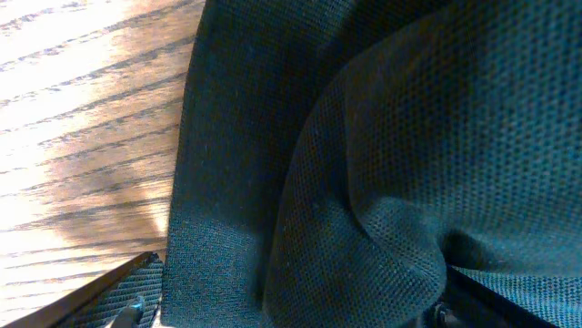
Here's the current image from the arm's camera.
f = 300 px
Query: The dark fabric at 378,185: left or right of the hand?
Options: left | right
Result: right
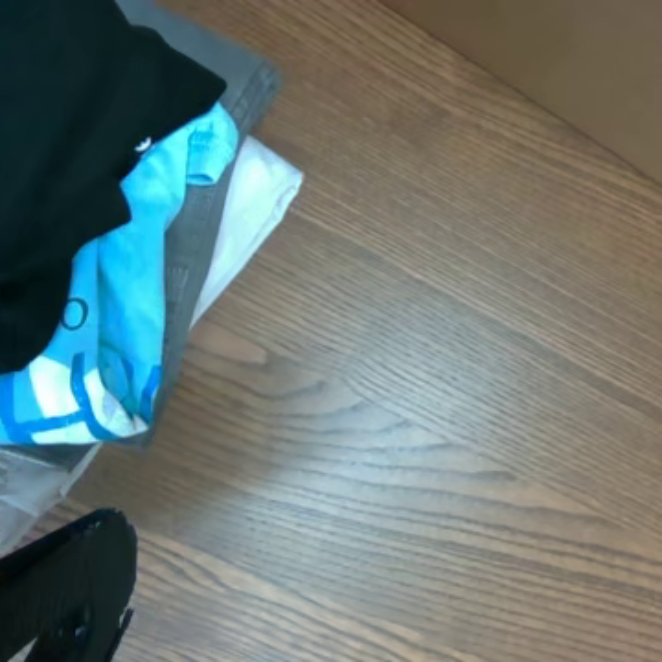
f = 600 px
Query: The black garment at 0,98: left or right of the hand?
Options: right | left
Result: left
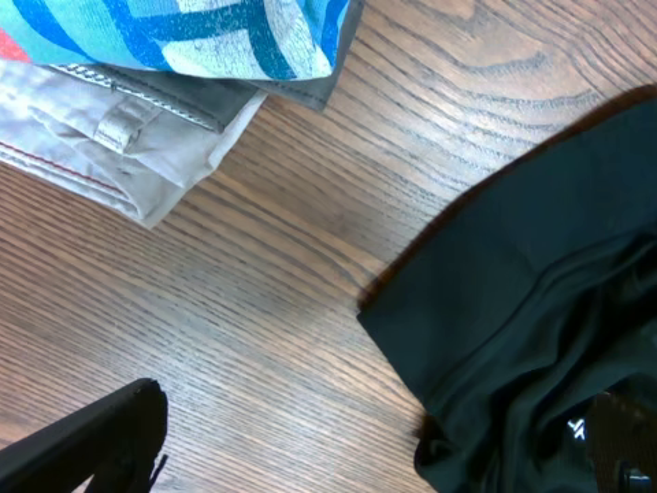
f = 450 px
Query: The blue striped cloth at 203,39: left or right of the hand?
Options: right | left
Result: left
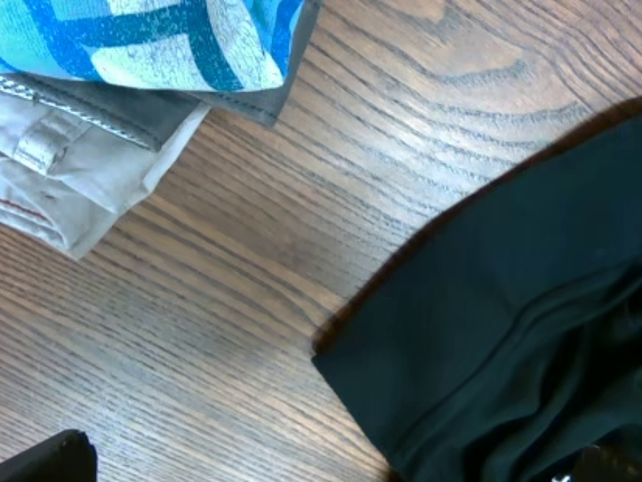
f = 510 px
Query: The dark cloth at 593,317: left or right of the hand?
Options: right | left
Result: right
